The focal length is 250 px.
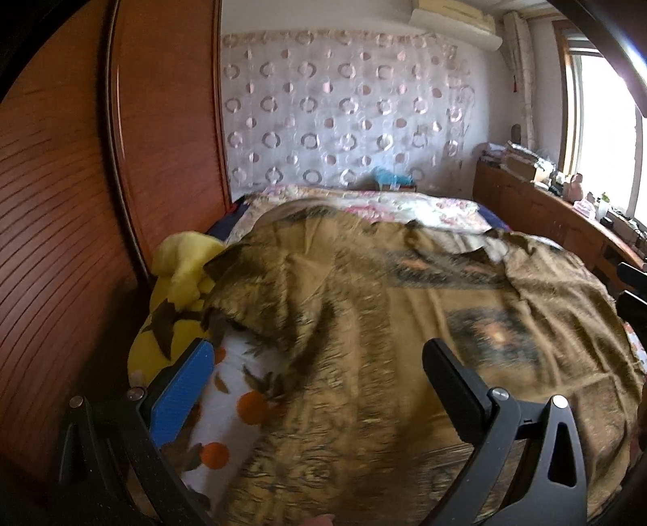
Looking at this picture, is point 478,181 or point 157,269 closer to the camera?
point 157,269

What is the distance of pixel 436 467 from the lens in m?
0.101

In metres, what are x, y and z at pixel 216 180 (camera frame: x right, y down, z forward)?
(-0.453, -0.419, 1.017)

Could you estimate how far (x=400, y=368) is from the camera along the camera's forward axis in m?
0.183

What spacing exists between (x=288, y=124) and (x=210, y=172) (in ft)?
3.531

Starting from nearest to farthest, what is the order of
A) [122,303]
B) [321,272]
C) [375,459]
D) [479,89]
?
1. [375,459]
2. [321,272]
3. [122,303]
4. [479,89]

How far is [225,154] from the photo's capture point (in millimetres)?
1053

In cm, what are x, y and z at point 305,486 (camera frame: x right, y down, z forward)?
(-0.6, 12.0, 10.3)

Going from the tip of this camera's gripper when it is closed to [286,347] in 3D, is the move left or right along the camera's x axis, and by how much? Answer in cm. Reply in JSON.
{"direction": "left", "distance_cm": 2.4}

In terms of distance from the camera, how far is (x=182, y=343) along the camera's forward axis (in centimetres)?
30.0

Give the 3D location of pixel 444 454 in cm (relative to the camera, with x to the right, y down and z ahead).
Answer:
(7.6, 10.8, 10.5)

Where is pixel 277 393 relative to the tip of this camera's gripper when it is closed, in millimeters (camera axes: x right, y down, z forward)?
(-29, 54, 37)

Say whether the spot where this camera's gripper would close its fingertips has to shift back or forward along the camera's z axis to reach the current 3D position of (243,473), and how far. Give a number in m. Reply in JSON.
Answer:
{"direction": "back", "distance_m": 0.026}

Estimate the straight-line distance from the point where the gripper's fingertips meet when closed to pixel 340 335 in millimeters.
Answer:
78

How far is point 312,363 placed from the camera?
0.175 m

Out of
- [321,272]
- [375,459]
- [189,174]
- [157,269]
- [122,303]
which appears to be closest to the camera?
[375,459]

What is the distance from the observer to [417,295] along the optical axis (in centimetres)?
25.7

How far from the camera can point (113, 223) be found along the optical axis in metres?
0.452

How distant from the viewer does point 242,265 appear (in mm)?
257

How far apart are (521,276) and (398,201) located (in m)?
1.094

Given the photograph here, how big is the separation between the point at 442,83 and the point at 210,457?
237.9 centimetres

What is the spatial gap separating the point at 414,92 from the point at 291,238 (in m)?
2.007

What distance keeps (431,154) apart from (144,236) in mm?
2097

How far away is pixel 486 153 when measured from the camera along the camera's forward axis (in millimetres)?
1667

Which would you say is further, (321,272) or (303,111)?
(303,111)

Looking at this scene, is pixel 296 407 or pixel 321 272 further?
pixel 321 272

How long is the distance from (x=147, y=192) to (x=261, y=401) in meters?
0.667
